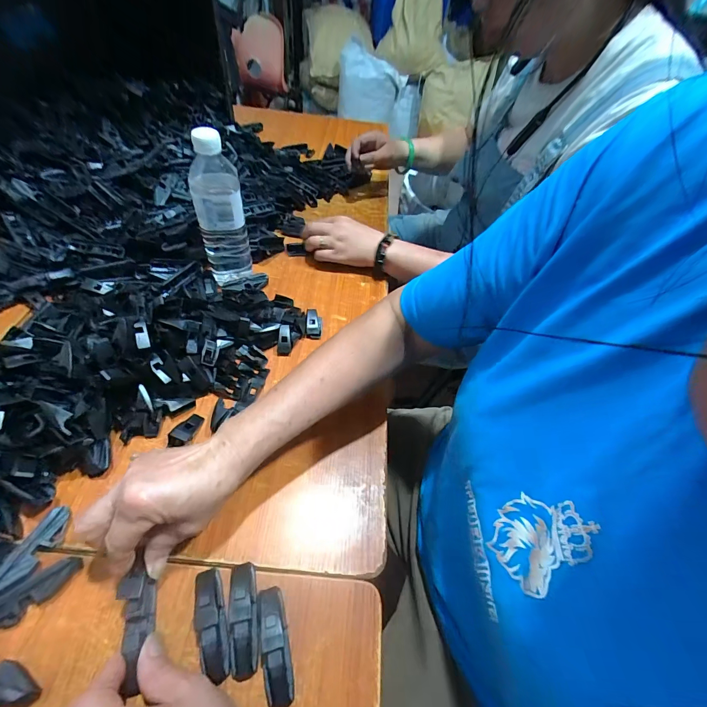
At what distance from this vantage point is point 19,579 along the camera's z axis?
0.288 metres

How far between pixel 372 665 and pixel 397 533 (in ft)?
0.639

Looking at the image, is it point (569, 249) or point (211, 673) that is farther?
point (211, 673)

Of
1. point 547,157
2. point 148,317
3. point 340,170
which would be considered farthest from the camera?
point 340,170

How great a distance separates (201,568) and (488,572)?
0.811ft

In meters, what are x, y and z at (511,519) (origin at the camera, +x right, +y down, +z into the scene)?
(0.110, 0.116, 0.245)

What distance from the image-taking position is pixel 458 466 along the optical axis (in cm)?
30.1

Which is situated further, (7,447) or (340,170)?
(340,170)

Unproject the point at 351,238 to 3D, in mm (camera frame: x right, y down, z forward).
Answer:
(-4, -193, 586)

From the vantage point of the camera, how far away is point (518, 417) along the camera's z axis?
0.246 meters

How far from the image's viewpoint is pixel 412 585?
1.342 feet

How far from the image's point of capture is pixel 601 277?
0.207 m

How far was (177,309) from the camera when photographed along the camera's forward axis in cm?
46.1

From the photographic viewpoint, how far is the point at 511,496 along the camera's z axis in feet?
0.812

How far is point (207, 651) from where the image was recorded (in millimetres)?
268

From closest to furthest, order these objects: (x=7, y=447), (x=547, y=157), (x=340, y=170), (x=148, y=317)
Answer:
(x=7, y=447), (x=148, y=317), (x=547, y=157), (x=340, y=170)

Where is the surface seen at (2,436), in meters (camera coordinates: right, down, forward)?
(-0.332, 0.079, 0.331)

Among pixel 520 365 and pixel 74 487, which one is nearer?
pixel 520 365

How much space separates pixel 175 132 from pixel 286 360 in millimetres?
577

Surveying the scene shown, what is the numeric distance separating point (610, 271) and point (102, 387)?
1.465 ft

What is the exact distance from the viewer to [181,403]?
0.403 metres

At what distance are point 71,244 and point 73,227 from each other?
4.4cm

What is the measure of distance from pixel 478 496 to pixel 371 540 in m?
0.125
